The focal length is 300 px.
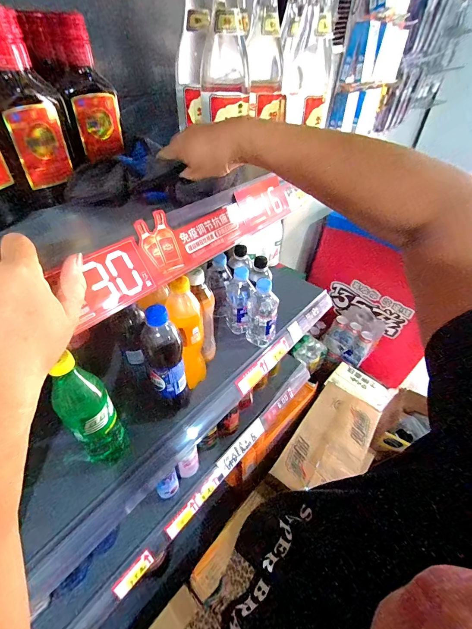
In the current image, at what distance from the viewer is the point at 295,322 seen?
769mm

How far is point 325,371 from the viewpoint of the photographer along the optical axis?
4.567ft

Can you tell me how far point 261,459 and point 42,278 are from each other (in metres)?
1.019

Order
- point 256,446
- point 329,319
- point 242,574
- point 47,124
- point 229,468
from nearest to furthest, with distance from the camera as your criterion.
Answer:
point 242,574 < point 47,124 < point 229,468 < point 256,446 < point 329,319

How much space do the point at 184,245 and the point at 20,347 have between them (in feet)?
0.568

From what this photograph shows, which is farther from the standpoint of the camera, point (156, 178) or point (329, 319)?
point (329, 319)

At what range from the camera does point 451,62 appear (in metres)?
1.972

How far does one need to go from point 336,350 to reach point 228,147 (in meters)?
1.351

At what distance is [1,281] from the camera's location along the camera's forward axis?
0.185m

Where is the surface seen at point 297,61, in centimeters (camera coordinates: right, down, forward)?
(9.3, -38.5, 46.2)

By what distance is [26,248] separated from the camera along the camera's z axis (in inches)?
8.30

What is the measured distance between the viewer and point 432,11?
1364mm

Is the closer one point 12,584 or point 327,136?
point 12,584

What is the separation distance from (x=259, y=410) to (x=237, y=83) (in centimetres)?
79.9

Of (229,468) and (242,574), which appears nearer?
(242,574)

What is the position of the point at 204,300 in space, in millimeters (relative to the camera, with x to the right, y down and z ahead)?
(-57, -26, 550)

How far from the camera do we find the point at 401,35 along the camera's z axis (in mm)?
1221

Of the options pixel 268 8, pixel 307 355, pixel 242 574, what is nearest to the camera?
pixel 242 574

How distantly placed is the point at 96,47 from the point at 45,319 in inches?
22.27

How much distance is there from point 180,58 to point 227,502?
49.80 inches

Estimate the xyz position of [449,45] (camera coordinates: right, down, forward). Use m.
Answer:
(1.286, -1.618, 1.831)

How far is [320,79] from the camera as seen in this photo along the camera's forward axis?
46.9cm

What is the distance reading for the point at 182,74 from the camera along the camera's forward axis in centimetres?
48.4
